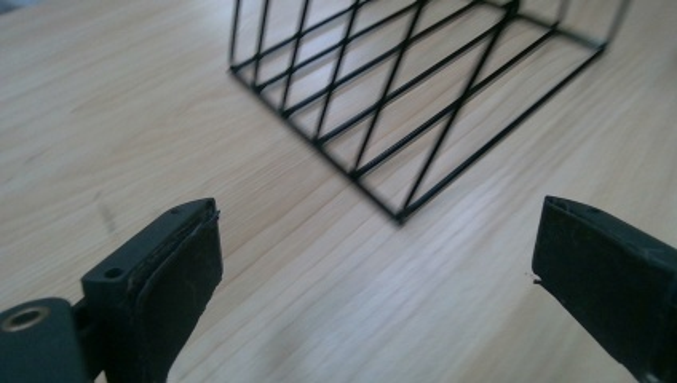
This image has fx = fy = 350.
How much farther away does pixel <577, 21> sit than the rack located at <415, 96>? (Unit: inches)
The camera's distance to pixel <577, 21> is greater than its distance to the rack located at <415, 96> by 1.3 in.
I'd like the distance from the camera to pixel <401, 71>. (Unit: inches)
Pixel <401, 71> lies at roughly 8.9 in from the camera.
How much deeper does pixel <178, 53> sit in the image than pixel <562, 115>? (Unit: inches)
Subtracting the depth of pixel <562, 115> from that of pixel <178, 53> gives 2.4 in.
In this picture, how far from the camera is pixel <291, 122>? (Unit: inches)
Pixel <291, 122> lies at roughly 8.1 in from the camera.
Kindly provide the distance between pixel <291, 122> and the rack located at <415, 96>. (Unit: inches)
The 3D distance between pixel <291, 122> and the rack located at <415, 96> comes to 3.1 in.
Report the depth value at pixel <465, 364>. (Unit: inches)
In this image, the depth of pixel <465, 364> is roughly 5.1 in.
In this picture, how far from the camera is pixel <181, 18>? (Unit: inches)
The z-distance from the camera to pixel <181, 18> is 11.2 in.
